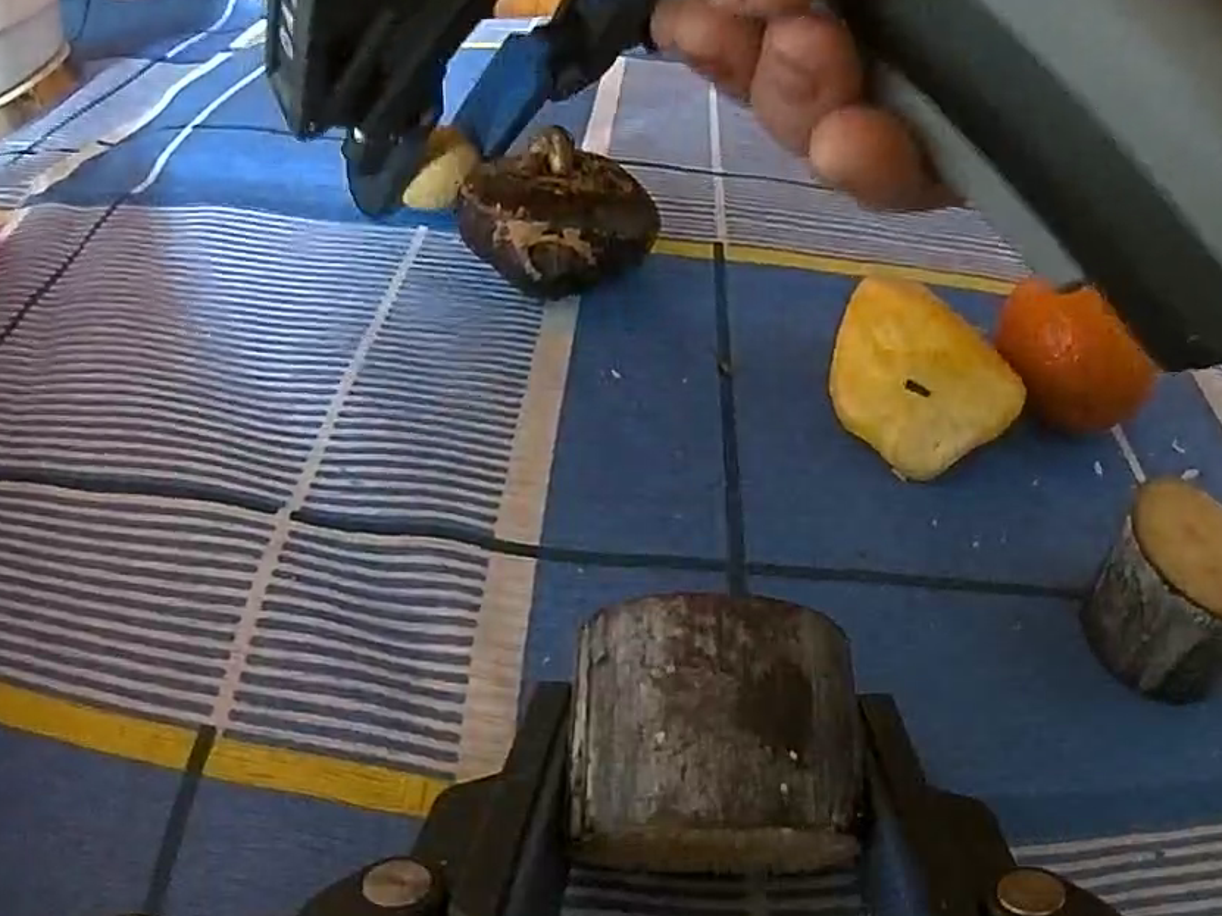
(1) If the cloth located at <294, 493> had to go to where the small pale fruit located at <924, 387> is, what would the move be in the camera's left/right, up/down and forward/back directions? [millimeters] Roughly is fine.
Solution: Right 113 millimeters, up 20 millimeters, forward 22 millimeters
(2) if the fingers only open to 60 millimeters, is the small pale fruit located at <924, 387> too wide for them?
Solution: No
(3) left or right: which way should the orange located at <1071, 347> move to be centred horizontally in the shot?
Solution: Left
